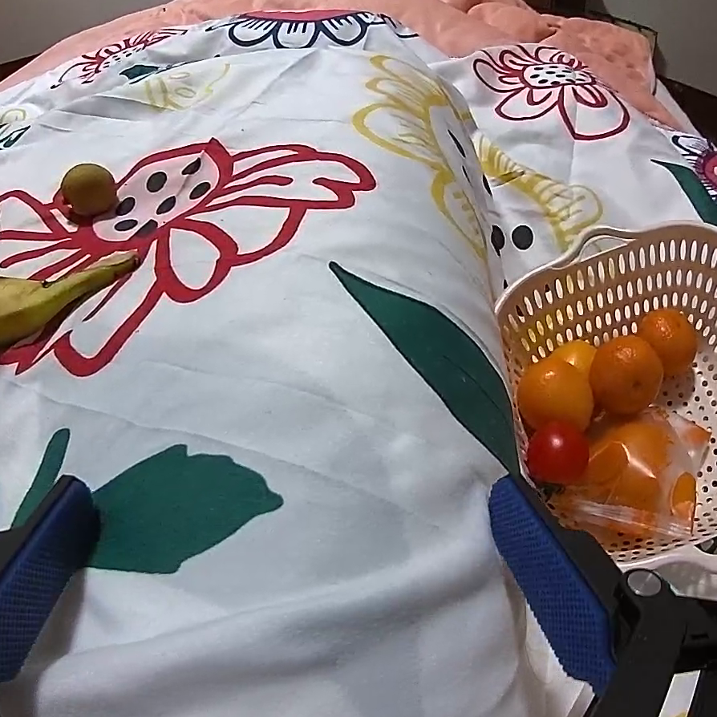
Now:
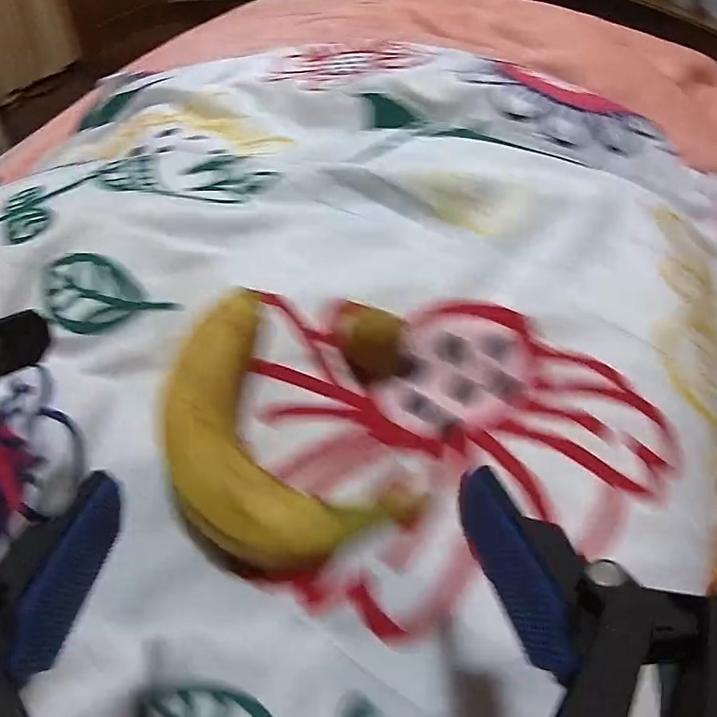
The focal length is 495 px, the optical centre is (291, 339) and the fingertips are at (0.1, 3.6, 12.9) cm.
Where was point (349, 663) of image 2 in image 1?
[48, 403]
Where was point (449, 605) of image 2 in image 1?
[134, 330]
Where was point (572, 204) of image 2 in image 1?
[271, 67]
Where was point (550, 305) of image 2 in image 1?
[240, 127]
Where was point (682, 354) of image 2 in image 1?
[380, 123]
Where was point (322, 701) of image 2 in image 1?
[25, 441]
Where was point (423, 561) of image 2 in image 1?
[117, 307]
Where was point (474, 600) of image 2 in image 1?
[156, 319]
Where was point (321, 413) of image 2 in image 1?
[47, 251]
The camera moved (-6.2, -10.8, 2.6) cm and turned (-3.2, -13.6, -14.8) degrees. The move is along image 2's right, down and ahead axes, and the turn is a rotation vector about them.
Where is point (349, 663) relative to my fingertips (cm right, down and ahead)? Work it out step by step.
Match in image 1: (48, 403)
Lens distortion: too large to triangulate
Depth by eye ≈ 13.2 cm
Right of the camera ≈ 1.8 cm
Down from the camera ≈ 10.3 cm
Offset = (right, down, depth) - fingertips = (1.8, 10.3, 13.2) - (0.1, 3.6, 12.9) = (1.7, 6.7, 0.3) cm
Between the fingers? no
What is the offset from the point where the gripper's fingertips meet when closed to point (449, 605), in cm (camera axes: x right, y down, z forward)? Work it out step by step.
Match in image 1: (134, 330)
Lens distortion: too large to triangulate
Depth by eye ≈ 13.9 cm
Right of the camera ≈ 5.2 cm
Down from the camera ≈ 8.7 cm
Offset = (right, down, depth) - fingertips = (5.2, 8.7, 13.9) - (0.1, 3.6, 12.9) = (5.1, 5.1, 1.0) cm
Between the fingers? no
